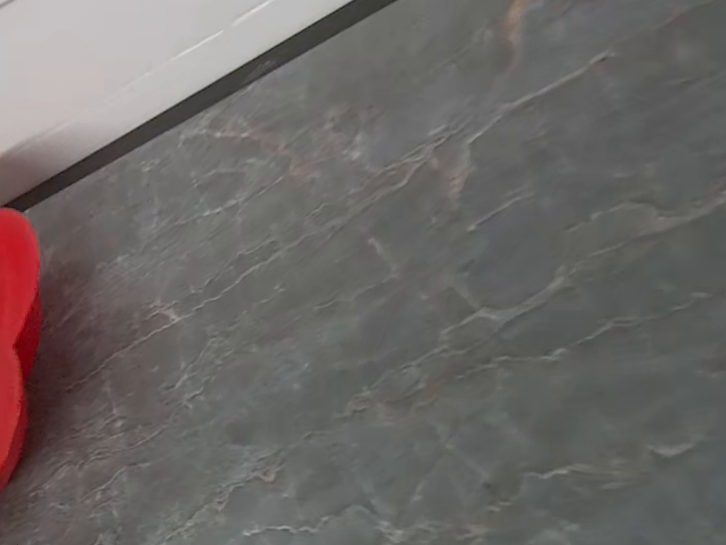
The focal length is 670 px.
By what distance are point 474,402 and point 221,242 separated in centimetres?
14.2

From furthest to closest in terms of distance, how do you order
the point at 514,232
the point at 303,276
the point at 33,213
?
the point at 33,213, the point at 303,276, the point at 514,232

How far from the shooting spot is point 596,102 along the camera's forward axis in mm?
285

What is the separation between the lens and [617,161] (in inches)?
10.61

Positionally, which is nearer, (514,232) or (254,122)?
(514,232)

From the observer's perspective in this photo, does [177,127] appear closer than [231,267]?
No

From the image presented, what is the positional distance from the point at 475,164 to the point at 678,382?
0.11 meters

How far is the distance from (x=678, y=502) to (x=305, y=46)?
0.27 m

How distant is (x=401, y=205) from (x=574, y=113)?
68 mm

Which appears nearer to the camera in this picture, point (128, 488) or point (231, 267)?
point (128, 488)

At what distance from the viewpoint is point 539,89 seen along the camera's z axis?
0.30 meters

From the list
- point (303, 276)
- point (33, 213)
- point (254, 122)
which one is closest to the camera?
point (303, 276)

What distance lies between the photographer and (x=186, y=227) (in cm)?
33.3

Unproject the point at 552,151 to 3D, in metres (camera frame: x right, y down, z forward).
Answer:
(0.066, -0.040, 0.281)

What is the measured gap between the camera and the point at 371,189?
11.89 inches

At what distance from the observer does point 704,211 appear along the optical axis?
25.0 centimetres

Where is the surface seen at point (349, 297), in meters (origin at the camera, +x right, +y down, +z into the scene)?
(-0.008, 0.010, 0.281)

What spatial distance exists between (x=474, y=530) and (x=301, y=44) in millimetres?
258

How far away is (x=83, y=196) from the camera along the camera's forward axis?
0.38 meters

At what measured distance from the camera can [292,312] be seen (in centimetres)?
28.6

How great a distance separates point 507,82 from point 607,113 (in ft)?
0.14

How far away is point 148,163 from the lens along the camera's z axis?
367 millimetres

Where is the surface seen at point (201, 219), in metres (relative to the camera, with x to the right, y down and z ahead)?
(-0.083, -0.024, 0.332)
